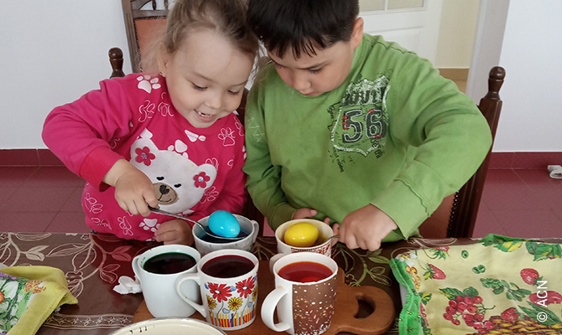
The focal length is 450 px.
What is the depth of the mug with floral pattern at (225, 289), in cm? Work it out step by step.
Edges: (176, 288), (258, 288)
Physical span: about 11.8 cm
Apparent span = 258 - 176 = 82 px
Distance from the camera = focal length * physical span / apparent span = 450 * 11.8 / 82 = 64.8 cm
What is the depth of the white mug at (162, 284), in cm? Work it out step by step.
Edges: (166, 244), (166, 317)
Physical span: about 10.8 cm
Apparent span = 317 - 244 = 73 px
Distance from the camera = focal length * physical span / apparent span = 450 * 10.8 / 73 = 66.6 cm
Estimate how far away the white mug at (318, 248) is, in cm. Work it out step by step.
Edges: (270, 259), (333, 244)
Physical span: about 11.0 cm
Apparent span = sqrt((333 - 270)^2 + (259 - 244)^2) = 65 px
Distance from the camera = focal length * physical span / apparent span = 450 * 11.0 / 65 = 76.2 cm
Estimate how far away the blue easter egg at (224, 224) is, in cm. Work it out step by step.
Edges: (207, 225), (239, 225)
Physical span: about 5.6 cm
Apparent span = 239 - 207 = 32 px
Distance from the camera = focal length * physical span / apparent span = 450 * 5.6 / 32 = 78.8 cm
